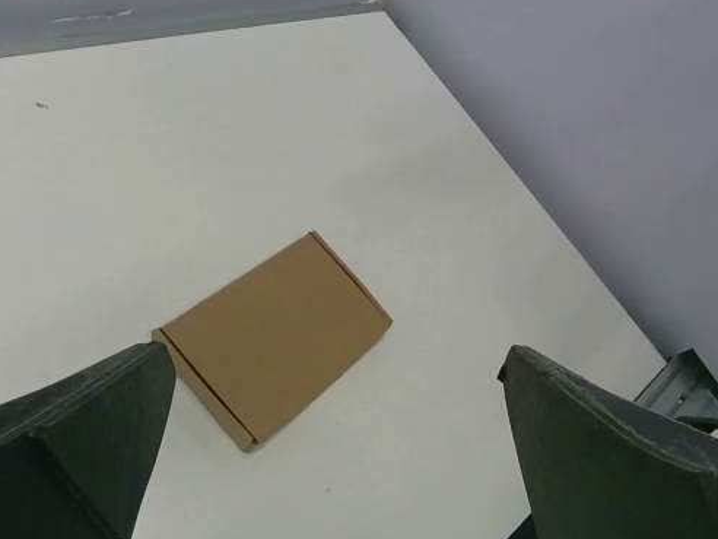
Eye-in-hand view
Can you tell how far the spot at pixel (45, 136) is from the camera?
[A] 58 cm
[B] 127 cm
[C] 26 cm
A
Tell me the distance from the viewpoint to the spot at pixel (529, 202).
[A] 310 cm
[B] 45 cm
[C] 85 cm
[D] 163 cm
C
The spot at pixel (450, 268) is how far from the camera?
[A] 44 cm
[B] 72 cm
B
